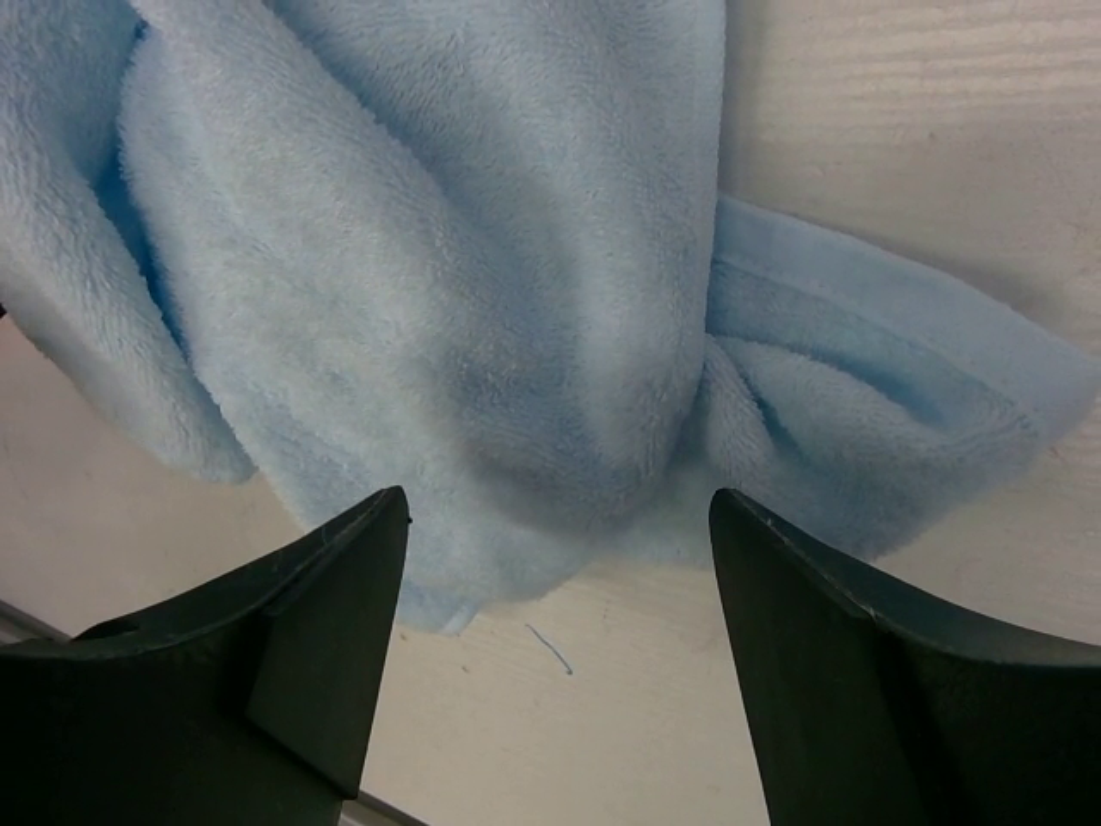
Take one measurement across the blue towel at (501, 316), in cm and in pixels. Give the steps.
Physical size: about 23.2 cm
Edge pixels: (14, 316), (1019, 316)
Apparent size = 1019 - 14 = 1005 px
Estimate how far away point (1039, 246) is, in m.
0.137
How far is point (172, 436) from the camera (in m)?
0.186
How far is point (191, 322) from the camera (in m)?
0.167
